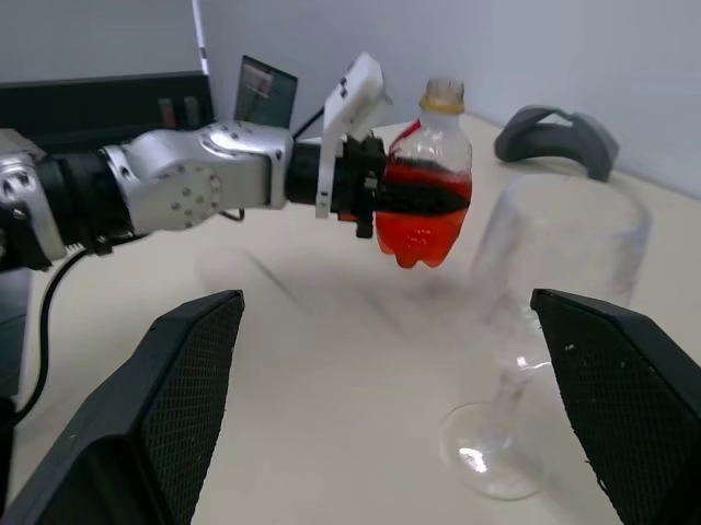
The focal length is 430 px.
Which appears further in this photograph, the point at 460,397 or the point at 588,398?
the point at 460,397

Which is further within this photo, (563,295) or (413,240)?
(413,240)

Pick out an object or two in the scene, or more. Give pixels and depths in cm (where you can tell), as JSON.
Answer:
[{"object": "red drink", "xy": [422, 221], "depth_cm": 34.2}, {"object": "small clear bottle", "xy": [426, 179]}]

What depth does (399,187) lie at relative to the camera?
330mm

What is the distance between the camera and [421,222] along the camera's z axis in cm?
34.3

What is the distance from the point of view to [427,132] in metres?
0.321

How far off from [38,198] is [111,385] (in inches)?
9.95

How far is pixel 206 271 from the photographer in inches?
17.57

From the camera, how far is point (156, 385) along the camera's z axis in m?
0.062

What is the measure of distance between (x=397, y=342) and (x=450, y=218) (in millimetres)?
113

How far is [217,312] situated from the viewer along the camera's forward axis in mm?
85

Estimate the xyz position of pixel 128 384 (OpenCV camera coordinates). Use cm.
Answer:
(-3.2, 1.7, 6.3)

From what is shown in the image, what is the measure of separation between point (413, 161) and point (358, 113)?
54 mm

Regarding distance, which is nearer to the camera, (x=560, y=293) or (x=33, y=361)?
(x=560, y=293)

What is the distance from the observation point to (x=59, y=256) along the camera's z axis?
27.9cm

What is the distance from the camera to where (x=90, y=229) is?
0.917 feet

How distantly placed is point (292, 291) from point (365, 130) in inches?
6.89

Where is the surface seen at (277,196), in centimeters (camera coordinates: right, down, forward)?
(-5.5, -5.4, 34.3)
